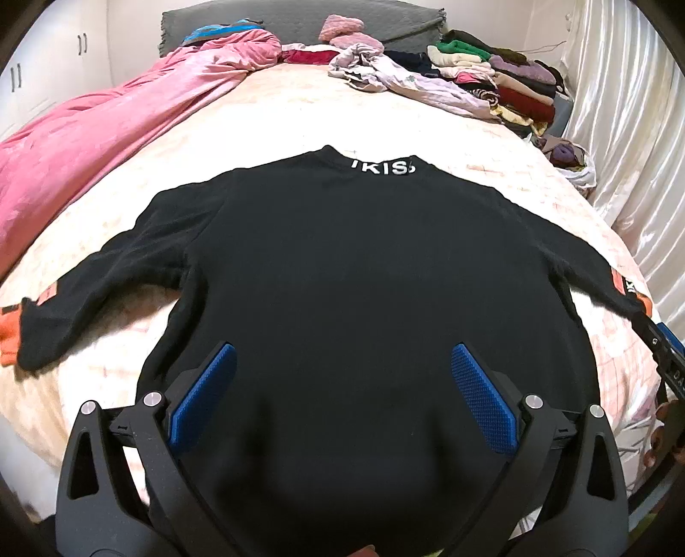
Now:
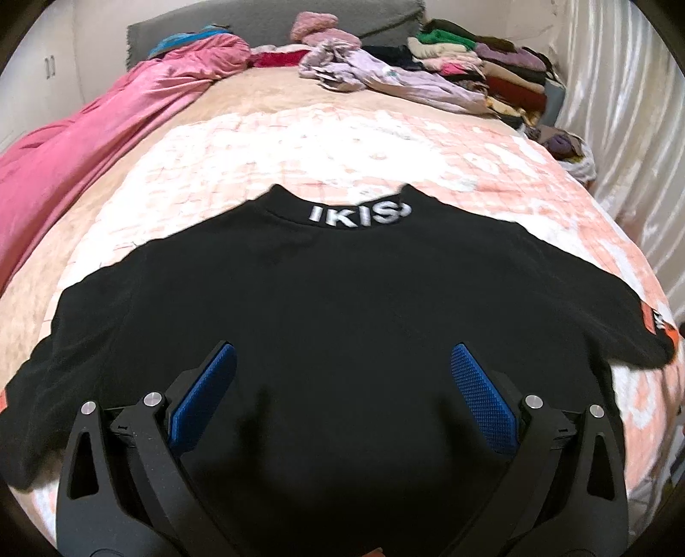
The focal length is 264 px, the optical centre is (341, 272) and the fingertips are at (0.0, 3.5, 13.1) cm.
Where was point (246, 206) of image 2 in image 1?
[308, 154]
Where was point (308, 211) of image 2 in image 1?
[350, 162]
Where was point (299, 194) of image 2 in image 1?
[343, 154]
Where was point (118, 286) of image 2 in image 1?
[209, 194]
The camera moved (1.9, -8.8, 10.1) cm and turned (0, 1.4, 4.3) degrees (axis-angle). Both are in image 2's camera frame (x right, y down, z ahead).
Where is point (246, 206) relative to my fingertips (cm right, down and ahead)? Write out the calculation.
In image 1: (308, 154)
Lens distortion: too large to triangulate
Estimated depth ≈ 20.7 cm
Right of the camera ≈ -8.0 cm
Down from the camera ≈ -5.6 cm
Offset = (right, down, depth) − fingertips = (-8.0, -5.6, 20.7) − (0.0, 3.5, 13.1) = (-8.0, -9.1, 7.6) cm
Is that point where the fingertips would close? no
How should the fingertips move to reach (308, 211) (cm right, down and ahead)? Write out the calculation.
In image 1: (350, 162)
Lens distortion: too large to triangulate
Estimated depth ≈ 21.6 cm
Right of the camera ≈ -2.8 cm
Down from the camera ≈ -5.2 cm
Offset = (right, down, depth) − fingertips = (-2.8, -5.2, 21.6) − (0.0, 3.5, 13.1) = (-2.8, -8.7, 8.5) cm
Is that point where the fingertips would close? no
